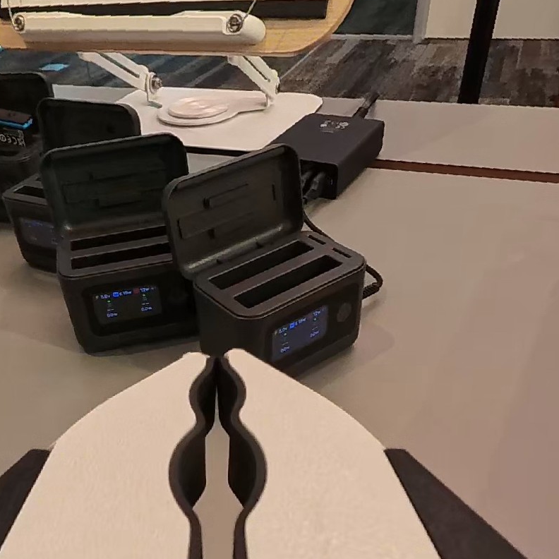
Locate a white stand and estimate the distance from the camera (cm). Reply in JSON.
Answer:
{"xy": [200, 106], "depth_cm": 61.7}

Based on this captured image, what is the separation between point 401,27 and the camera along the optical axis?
4.138m

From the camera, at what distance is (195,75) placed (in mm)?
3529

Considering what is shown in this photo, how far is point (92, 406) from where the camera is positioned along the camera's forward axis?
10.32 inches

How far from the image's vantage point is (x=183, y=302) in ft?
0.970

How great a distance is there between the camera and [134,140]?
30.5cm

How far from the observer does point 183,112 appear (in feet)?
1.981

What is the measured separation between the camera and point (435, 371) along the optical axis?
284 mm

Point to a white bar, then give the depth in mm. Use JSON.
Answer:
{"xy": [128, 22], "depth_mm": 467}

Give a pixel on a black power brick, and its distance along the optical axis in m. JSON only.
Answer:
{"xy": [329, 151], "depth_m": 0.464}
